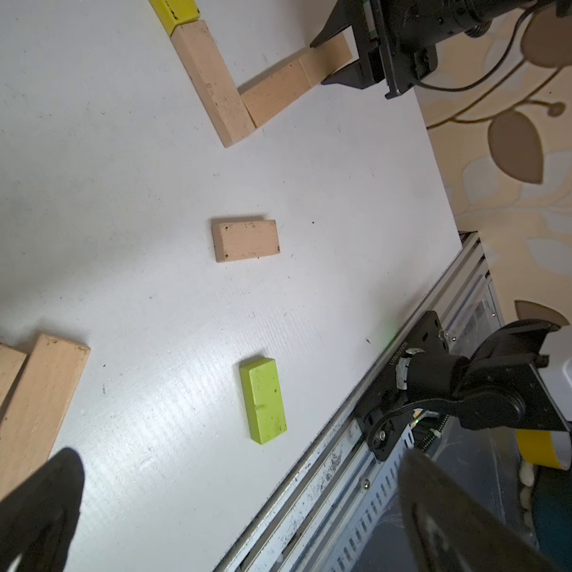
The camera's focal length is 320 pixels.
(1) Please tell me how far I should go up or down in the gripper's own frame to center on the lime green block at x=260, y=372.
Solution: 3.6 in down
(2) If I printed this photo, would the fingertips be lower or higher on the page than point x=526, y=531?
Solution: Higher
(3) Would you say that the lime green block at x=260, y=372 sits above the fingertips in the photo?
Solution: Yep
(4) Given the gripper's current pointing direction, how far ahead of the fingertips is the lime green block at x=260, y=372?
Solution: 5.6 in
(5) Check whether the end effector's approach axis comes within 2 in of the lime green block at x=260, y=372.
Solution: Nope
